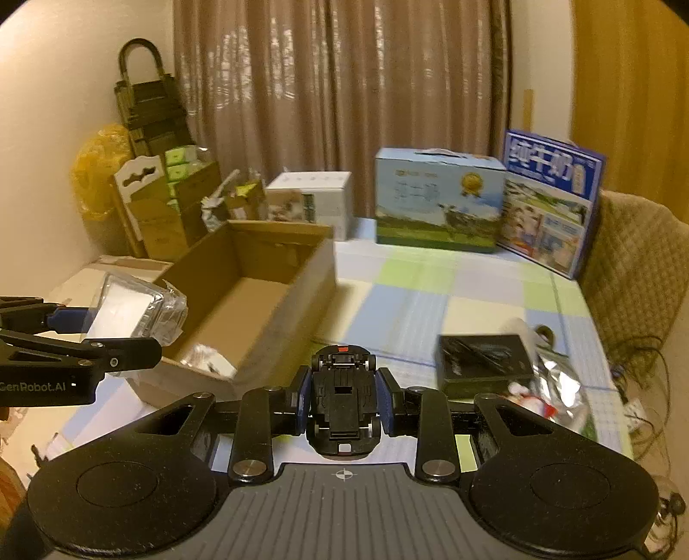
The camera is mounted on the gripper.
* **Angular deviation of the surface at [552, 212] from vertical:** 1 deg
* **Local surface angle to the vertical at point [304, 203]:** 1 deg
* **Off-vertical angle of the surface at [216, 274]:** 1 deg
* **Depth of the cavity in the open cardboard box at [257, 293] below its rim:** 13 cm
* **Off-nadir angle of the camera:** 57 deg
